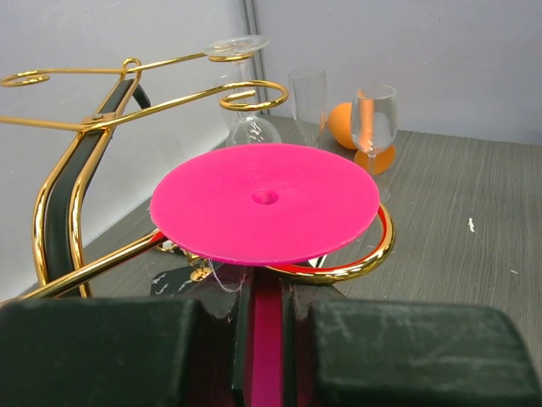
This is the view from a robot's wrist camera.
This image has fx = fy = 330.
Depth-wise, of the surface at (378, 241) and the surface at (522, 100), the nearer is the surface at (378, 241).
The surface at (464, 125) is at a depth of 73 cm.
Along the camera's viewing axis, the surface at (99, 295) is 47 cm out.
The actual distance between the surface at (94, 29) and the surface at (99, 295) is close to 42 cm.
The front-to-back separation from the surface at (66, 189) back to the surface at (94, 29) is 38 cm.
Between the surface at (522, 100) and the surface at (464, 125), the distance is 11 cm.
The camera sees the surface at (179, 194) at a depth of 11 cm.
